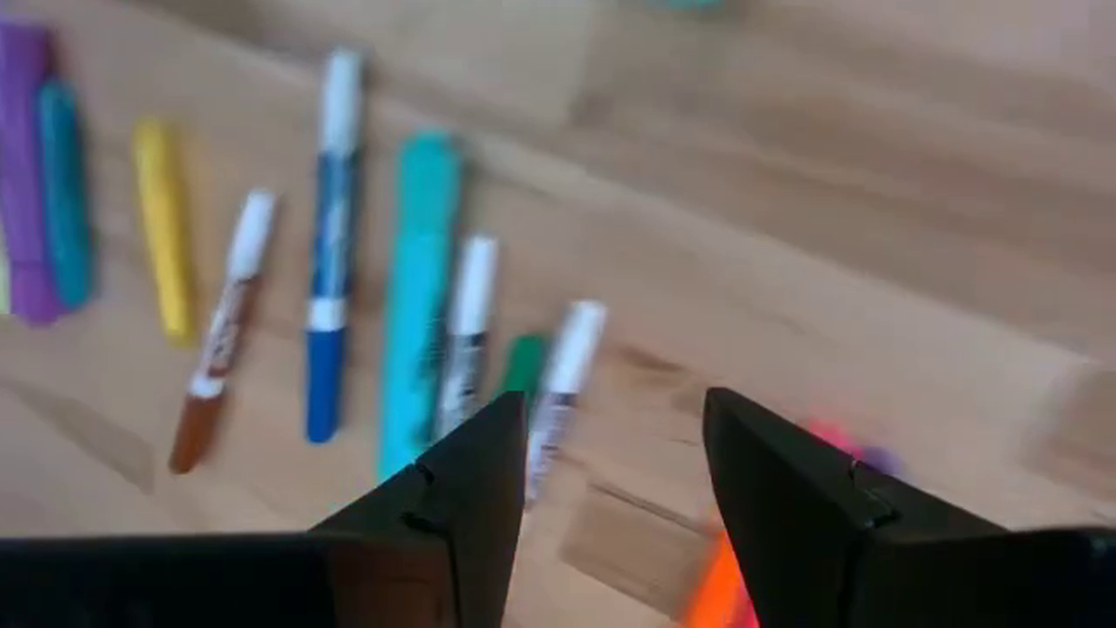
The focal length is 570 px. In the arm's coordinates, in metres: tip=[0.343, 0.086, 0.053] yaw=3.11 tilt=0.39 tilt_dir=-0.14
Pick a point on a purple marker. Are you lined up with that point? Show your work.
Purple marker: at (25, 37)
Where the gripper would land: (686, 317)
Offset right in the image ≈ -0.236 m
Offset up in the image ≈ 0.082 m
Image right, in the arm's axes = (cos(yaw), sin(yaw)) = (cos(3.11), sin(3.11)) = (-1.000, 0.032)
Image up, in the arm's axes = (-sin(yaw), cos(yaw)) = (-0.032, -1.000)
Move = offset right × image right + offset up × image up = -0.236 × (-1.000, 0.032) + 0.082 × (-0.032, -1.000) = (0.233, -0.090) m
Goal = tip + move = (0.343, 0.086) + (0.233, -0.090) = (0.576, -0.004) m
Length of the move = √(0.233² + (-0.090)²) = 0.250 m
Lined up (within 0.02 m)? 0.250 ≥ 0.02, so no
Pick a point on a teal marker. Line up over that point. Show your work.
Teal marker: at (431, 157)
Where the gripper would land: (686, 317)
Offset right in the image ≈ -0.072 m
Offset up in the image ≈ 0.044 m
Image right, in the arm's axes = (cos(yaw), sin(yaw)) = (cos(3.11), sin(3.11)) = (-1.000, 0.032)
Image up, in the arm's axes = (-sin(yaw), cos(yaw)) = (-0.032, -1.000)
Move = offset right × image right + offset up × image up = -0.072 × (-1.000, 0.032) + 0.044 × (-0.032, -1.000) = (0.071, -0.046) m
Goal = tip + move = (0.343, 0.086) + (0.071, -0.046) = (0.414, 0.040) m
Length of the move = √(0.071² + (-0.046)²) = 0.085 m
Lined up already (within 0.02 m)? 0.085 ≥ 0.02, so no
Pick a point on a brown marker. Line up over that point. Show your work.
Brown marker: at (250, 241)
Where the gripper would land: (686, 317)
Offset right in the image ≈ -0.150 m
Offset up in the image ≈ 0.014 m
Image right, in the arm's axes = (cos(yaw), sin(yaw)) = (cos(3.11), sin(3.11)) = (-1.000, 0.032)
Image up, in the arm's axes = (-sin(yaw), cos(yaw)) = (-0.032, -1.000)
Move = offset right × image right + offset up × image up = -0.150 × (-1.000, 0.032) + 0.014 × (-0.032, -1.000) = (0.150, -0.019) m
Goal = tip + move = (0.343, 0.086) + (0.150, -0.019) = (0.493, 0.067) m
Length of the move = √(0.150² + (-0.019)²) = 0.151 m
Lined up already (within 0.02 m)? 0.151 ≥ 0.02, so no
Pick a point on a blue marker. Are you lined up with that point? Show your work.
Blue marker: at (339, 164)
Where the gripper would land: (686, 317)
Offset right in the image ≈ -0.107 m
Offset up in the image ≈ 0.041 m
Image right, in the arm's axes = (cos(yaw), sin(yaw)) = (cos(3.11), sin(3.11)) = (-1.000, 0.032)
Image up, in the arm's axes = (-sin(yaw), cos(yaw)) = (-0.032, -1.000)
Move = offset right × image right + offset up × image up = -0.107 × (-1.000, 0.032) + 0.041 × (-0.032, -1.000) = (0.106, -0.044) m
Goal = tip + move = (0.343, 0.086) + (0.106, -0.044) = (0.449, 0.042) m
Length of the move = √(0.106² + (-0.044)²) = 0.115 m
Lined up (within 0.02 m)? 0.115 ≥ 0.02, so no
